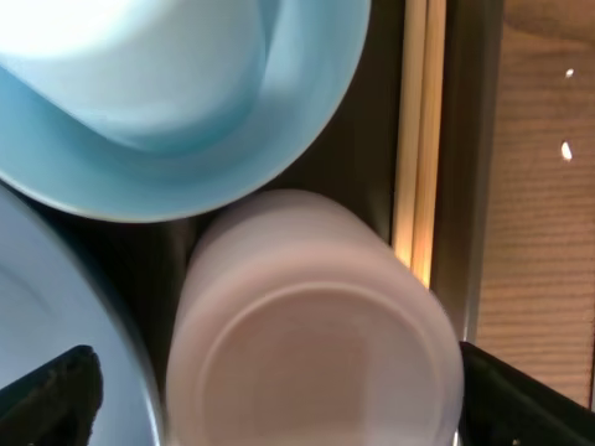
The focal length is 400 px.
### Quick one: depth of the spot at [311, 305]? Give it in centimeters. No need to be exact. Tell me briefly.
It's 7cm away.

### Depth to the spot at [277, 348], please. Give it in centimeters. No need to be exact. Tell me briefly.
Approximately 7cm.

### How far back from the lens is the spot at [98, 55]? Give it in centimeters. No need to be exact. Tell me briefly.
6cm or so.

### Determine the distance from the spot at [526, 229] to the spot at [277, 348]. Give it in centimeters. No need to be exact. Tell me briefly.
Looks like 14cm.

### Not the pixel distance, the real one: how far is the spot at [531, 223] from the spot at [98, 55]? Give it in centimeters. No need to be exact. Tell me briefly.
My estimate is 16cm.

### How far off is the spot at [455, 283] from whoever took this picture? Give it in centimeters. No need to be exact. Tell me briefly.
That's 16cm.

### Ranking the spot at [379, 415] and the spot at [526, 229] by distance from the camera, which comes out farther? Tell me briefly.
The spot at [526, 229].

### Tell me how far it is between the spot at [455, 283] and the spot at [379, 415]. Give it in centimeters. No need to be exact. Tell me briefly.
Around 9cm.

